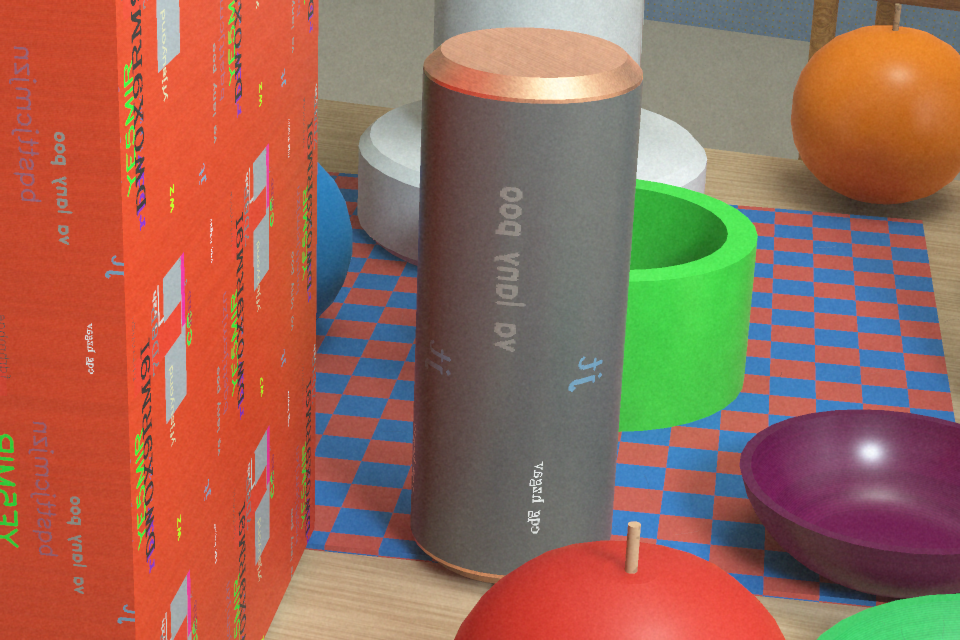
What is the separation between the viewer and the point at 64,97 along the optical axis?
34.6 cm

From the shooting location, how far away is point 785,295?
0.72 meters

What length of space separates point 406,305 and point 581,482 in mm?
192

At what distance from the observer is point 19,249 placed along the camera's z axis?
35.8cm

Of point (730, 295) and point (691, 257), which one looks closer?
point (730, 295)

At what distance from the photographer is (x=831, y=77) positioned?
0.79 meters

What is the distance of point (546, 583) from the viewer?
40.4 cm

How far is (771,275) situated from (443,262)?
26.3 cm

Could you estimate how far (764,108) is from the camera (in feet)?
11.26

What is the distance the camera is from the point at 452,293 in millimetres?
502

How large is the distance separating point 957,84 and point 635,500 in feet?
0.93

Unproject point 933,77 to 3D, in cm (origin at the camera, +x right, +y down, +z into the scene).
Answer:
(17.0, -9.1, 77.7)

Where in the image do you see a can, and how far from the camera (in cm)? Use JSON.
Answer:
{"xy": [521, 293], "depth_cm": 49.4}

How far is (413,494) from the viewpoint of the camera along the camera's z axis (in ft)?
1.77

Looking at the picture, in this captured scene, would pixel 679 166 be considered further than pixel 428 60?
Yes

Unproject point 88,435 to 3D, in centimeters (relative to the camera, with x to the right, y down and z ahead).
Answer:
(-7.0, 2.1, 37.0)

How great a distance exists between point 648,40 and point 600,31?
10.268ft

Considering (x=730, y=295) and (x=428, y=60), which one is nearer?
(x=428, y=60)
